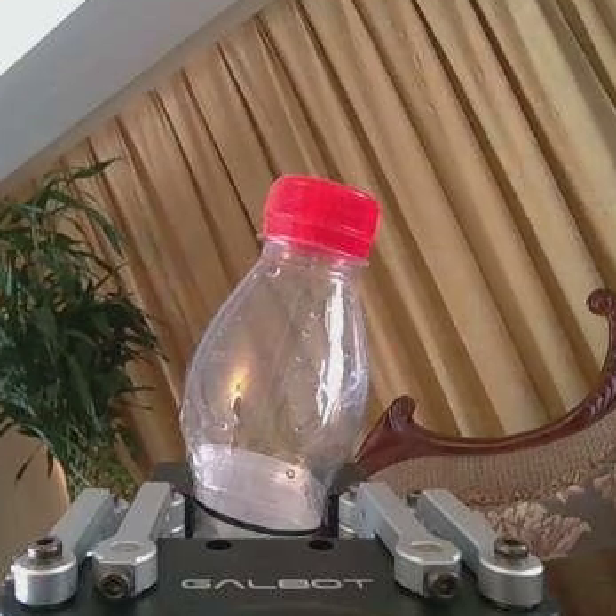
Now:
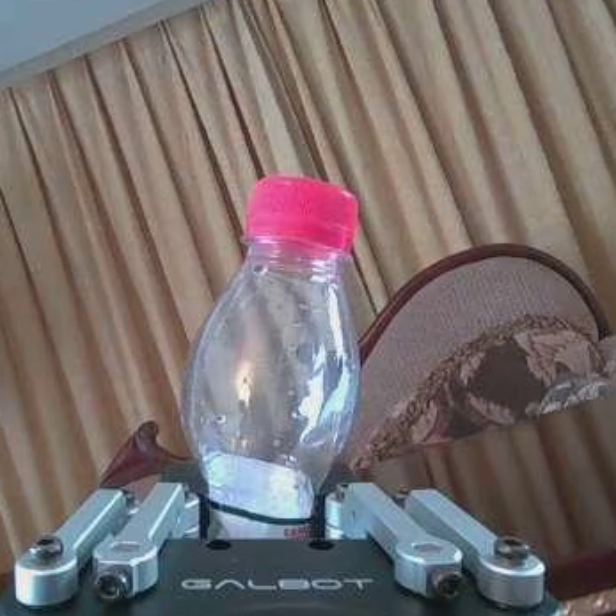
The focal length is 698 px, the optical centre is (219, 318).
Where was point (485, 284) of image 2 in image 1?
out of view
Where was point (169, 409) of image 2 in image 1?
[425, 383]
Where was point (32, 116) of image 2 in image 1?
[243, 69]
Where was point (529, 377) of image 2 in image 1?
out of view
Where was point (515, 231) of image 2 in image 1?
out of view
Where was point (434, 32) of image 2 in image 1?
out of view
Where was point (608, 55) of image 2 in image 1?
out of view
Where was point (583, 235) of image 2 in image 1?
out of view
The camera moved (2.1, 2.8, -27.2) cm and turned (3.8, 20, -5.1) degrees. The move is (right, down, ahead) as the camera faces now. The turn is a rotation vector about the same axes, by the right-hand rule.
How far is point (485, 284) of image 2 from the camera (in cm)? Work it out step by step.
Match in image 1: out of view, so can't triangulate
Estimated depth: about 196.1 cm
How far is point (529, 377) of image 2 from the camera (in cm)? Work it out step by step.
Match in image 1: out of view, so can't triangulate
Estimated depth: about 168.1 cm
